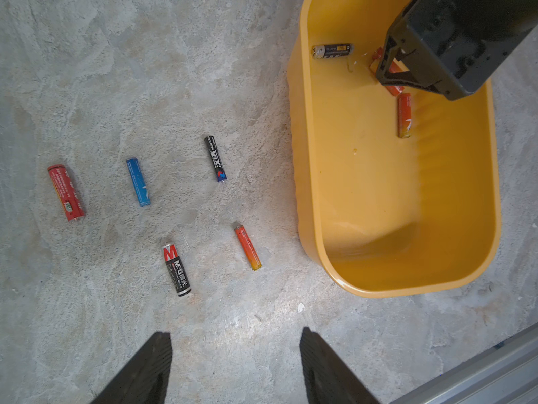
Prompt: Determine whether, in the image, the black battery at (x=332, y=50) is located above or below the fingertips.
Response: Above.

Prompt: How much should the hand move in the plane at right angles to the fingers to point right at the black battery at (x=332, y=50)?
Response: Right: 9.5 centimeters, up: 11.9 centimeters.

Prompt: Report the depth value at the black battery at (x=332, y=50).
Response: 23.0 centimeters.

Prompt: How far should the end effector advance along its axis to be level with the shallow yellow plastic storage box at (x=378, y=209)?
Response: 15.2 centimeters.

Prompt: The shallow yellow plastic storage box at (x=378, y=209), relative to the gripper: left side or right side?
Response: Right.

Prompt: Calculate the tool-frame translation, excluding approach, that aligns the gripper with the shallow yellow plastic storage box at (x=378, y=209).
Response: Right: 14.9 centimeters, down: 2.1 centimeters.

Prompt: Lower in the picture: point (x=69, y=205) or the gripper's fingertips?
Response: The gripper's fingertips.

